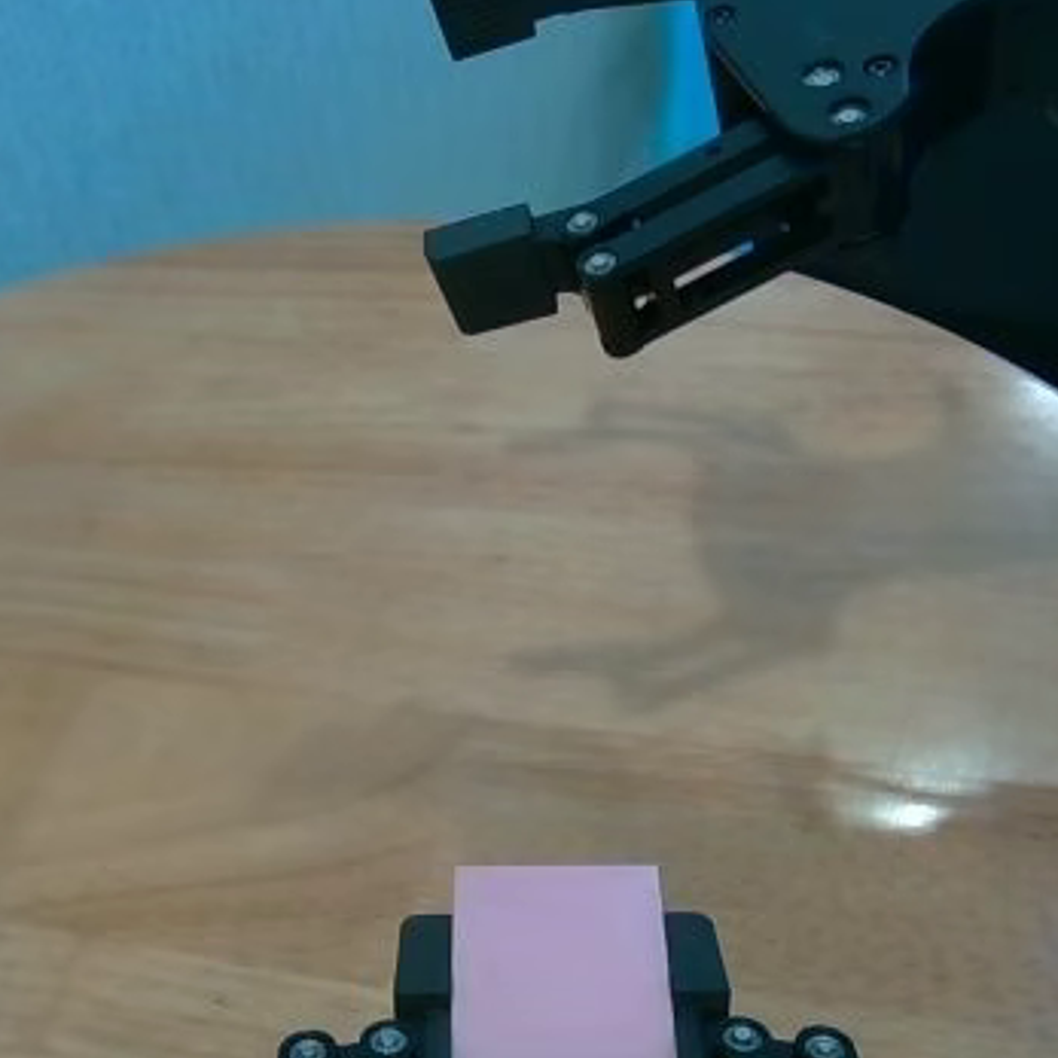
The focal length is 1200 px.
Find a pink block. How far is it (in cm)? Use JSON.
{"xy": [562, 1001], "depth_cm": 15.9}
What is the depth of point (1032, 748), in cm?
28.5
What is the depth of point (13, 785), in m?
0.310
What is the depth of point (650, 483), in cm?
35.9
